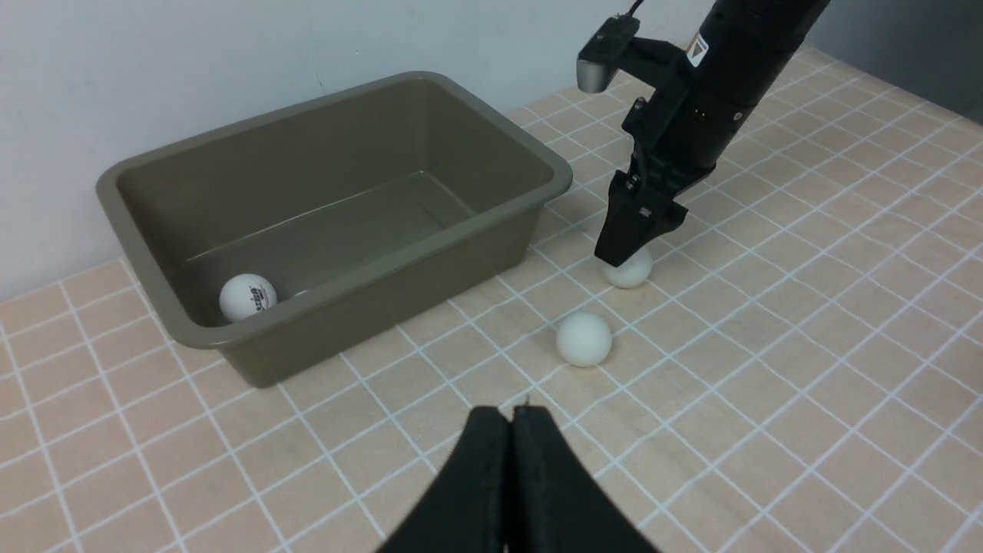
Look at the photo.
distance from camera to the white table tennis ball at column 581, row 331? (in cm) 49.4 cm.
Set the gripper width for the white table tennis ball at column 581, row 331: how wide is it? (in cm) 4.0 cm.
